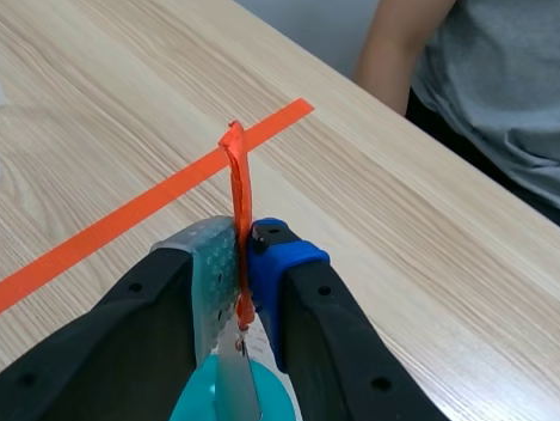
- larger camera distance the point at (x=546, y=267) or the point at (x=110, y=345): the point at (x=546, y=267)
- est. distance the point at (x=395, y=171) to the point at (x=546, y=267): 14.8 centimetres
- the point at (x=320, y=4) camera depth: 91.4 centimetres
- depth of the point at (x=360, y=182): 40.4 centimetres
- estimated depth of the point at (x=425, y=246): 37.3 centimetres
